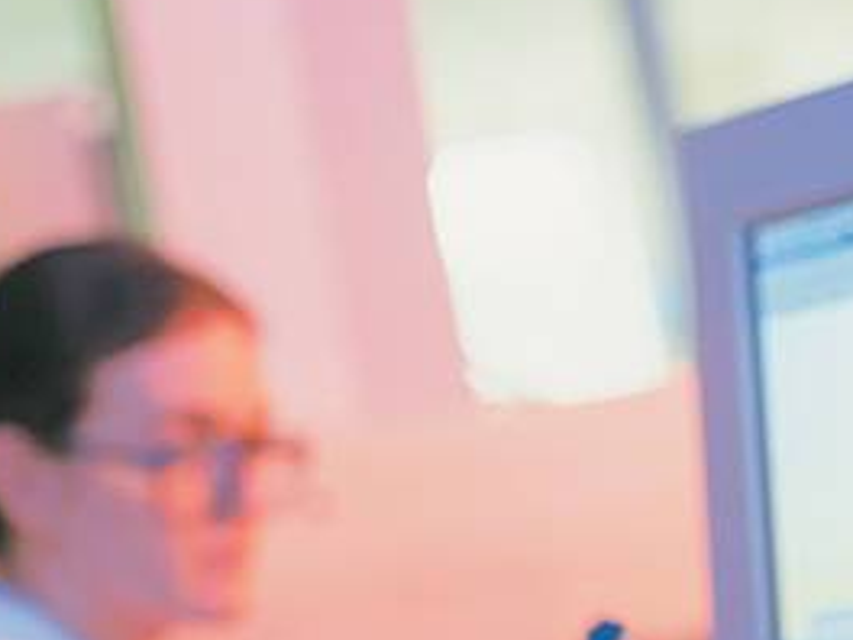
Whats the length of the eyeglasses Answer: Probably 0.5 feet.
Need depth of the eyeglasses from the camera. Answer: The eyeglasses sits about 7.1 feet away.
